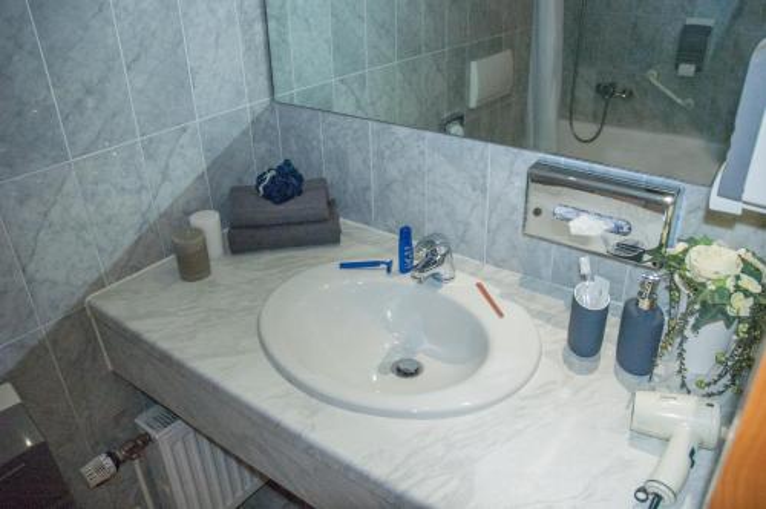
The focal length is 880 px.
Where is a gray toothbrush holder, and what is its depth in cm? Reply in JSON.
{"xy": [587, 328], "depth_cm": 146.5}
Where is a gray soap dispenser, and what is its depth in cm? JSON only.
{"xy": [641, 328], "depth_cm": 141.5}
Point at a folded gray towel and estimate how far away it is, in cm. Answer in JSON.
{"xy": [287, 235], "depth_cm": 183.5}
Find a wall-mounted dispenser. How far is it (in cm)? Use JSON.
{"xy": [598, 210], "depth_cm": 154.6}
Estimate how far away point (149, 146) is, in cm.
173.4
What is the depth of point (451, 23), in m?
1.763
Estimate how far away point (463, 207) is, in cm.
174.4
